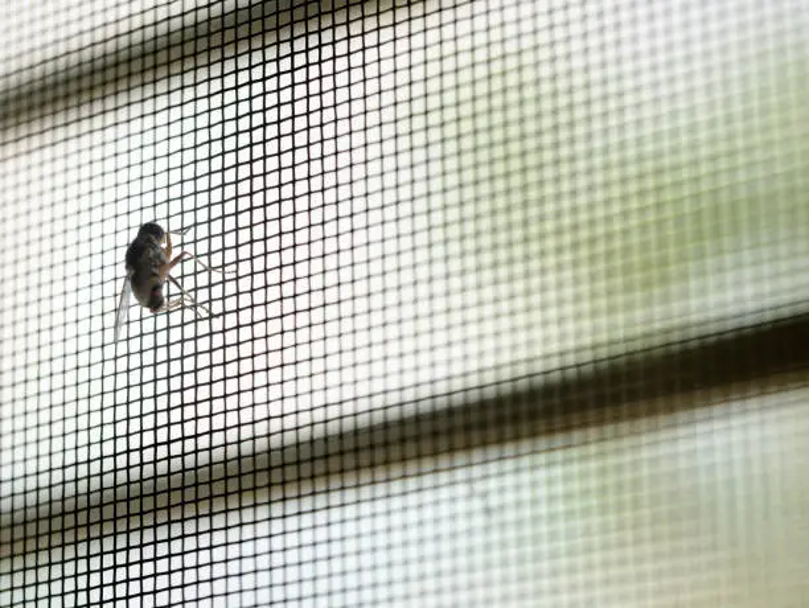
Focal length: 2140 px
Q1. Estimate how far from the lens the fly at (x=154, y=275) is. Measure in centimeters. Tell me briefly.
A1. In this image, the depth of the fly at (x=154, y=275) is roughly 17.4 centimeters.

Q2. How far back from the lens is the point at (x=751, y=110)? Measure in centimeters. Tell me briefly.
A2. In camera coordinates, the point at (x=751, y=110) has a depth of 17.3 centimeters.

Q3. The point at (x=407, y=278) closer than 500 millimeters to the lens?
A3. yes

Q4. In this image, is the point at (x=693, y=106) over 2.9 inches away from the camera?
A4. yes

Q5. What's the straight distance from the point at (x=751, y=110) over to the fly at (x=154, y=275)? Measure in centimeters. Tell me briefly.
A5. The estimated distance from the fly at (x=154, y=275) to the point at (x=751, y=110) is 5.0 centimeters.

